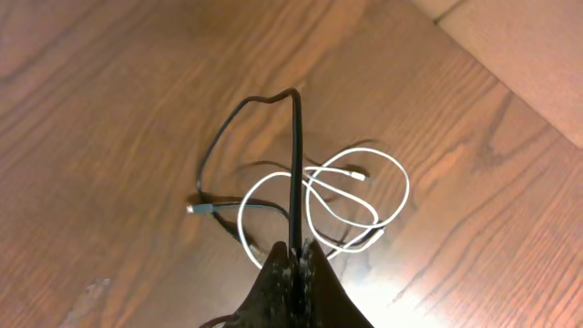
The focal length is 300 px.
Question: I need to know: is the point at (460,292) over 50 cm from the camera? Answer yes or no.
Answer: no

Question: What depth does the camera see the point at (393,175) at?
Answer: 34.5 cm

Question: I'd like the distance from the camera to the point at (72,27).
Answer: 32.4 cm

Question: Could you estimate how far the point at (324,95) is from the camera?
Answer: 34.1 cm

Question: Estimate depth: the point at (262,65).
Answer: 33.8 cm

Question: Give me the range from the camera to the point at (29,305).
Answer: 31.3 cm

